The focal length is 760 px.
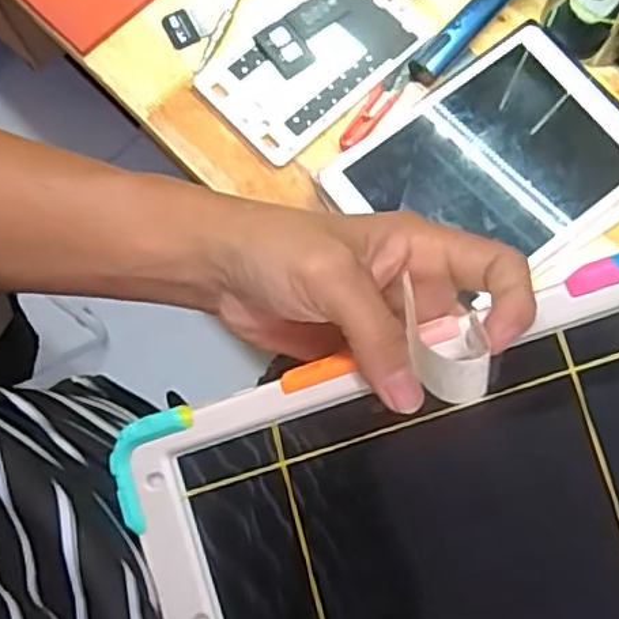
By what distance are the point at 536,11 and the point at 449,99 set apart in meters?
0.149

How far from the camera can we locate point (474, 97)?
65.2 cm

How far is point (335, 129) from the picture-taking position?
68.0 cm

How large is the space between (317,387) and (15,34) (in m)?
1.061

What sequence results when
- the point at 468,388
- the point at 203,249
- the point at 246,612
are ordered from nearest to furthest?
1. the point at 468,388
2. the point at 203,249
3. the point at 246,612

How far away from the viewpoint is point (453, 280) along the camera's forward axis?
11.90 inches

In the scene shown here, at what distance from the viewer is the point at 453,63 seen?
2.209 feet

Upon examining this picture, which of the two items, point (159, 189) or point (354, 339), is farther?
point (159, 189)

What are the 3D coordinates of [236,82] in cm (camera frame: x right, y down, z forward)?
(-6.8, -21.1, 69.0)

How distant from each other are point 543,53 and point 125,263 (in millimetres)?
488

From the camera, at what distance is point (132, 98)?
0.693 meters

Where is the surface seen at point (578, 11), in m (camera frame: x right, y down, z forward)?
(0.236, -0.260, 0.634)

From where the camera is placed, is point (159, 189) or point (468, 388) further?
point (159, 189)

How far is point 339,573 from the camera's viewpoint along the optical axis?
1.668 feet

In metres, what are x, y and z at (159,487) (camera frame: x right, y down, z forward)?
(-0.066, 0.078, 0.346)

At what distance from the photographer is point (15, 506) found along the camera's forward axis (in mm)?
302

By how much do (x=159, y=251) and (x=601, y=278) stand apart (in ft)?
0.595

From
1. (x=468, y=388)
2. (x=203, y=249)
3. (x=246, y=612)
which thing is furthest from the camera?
(x=246, y=612)

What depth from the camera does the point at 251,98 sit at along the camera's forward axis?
686mm

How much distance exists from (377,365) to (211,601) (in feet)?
0.446

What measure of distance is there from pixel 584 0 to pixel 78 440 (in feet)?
1.784

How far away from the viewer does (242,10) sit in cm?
70.2
